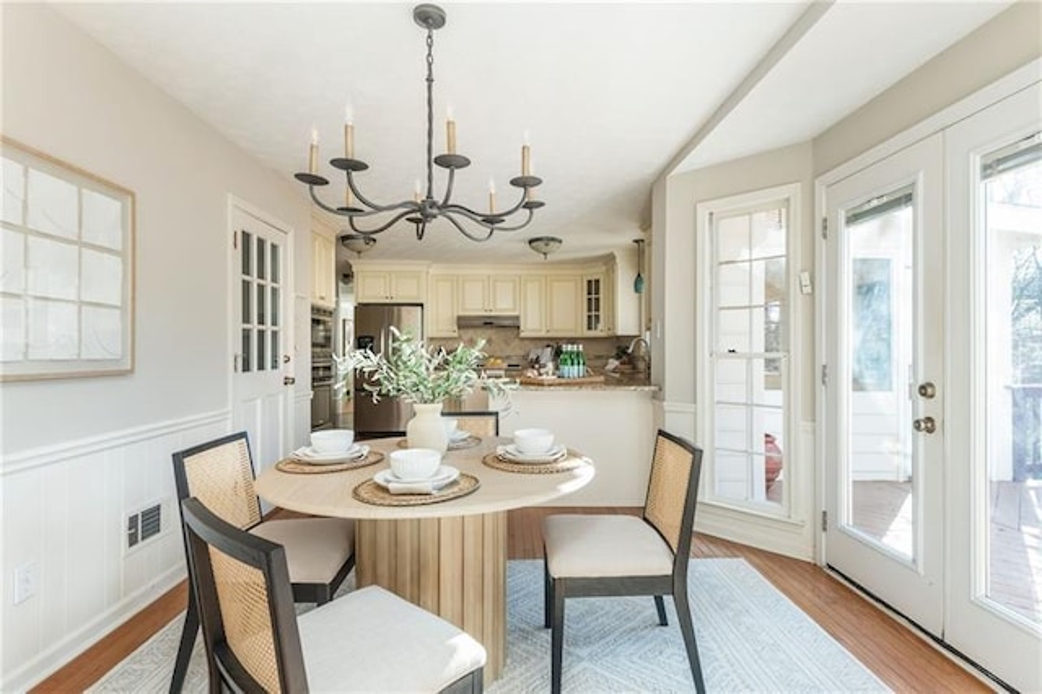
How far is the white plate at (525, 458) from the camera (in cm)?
181.7
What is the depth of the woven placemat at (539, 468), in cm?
174.6
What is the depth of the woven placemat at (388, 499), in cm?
138.8
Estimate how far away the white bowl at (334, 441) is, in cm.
181.8
